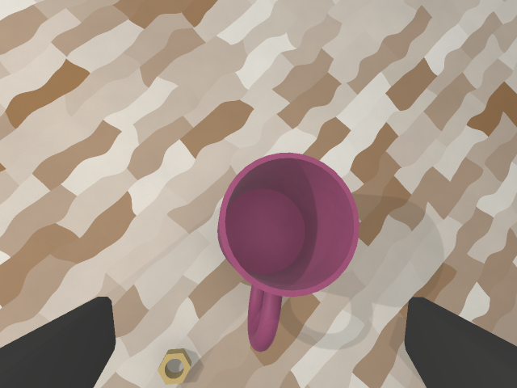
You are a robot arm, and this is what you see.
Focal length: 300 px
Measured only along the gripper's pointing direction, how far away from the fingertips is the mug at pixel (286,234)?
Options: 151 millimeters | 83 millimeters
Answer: 151 millimeters
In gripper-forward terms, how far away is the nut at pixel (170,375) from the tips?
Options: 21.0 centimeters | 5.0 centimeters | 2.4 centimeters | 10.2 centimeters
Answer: 10.2 centimeters
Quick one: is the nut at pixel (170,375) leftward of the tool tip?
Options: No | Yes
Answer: Yes
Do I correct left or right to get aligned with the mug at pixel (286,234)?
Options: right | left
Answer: right
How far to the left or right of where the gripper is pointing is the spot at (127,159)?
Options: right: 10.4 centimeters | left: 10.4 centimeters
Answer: left: 10.4 centimeters
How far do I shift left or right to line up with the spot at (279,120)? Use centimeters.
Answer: Right: 1.7 centimeters.
